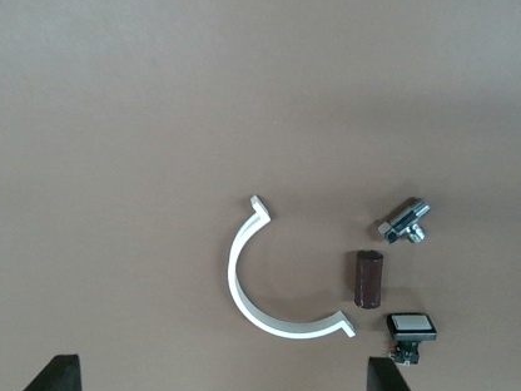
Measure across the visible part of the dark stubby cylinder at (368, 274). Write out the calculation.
Physical size ≈ 6.6 cm
Edge pixels: (367, 308), (369, 251)
Apparent size = sqrt((369 - 367)^2 + (308 - 251)^2) = 57 px
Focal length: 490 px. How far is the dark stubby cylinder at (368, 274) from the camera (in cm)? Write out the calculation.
Distance from the camera = focal length * physical size / apparent size = 490 * 6.6 / 57 = 56.7 cm
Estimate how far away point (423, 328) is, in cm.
55.3
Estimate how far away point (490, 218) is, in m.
0.545
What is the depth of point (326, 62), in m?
0.497
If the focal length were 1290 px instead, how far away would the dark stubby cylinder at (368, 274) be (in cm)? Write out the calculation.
Distance from the camera = focal length * physical size / apparent size = 1290 * 6.6 / 57 = 149.4 cm
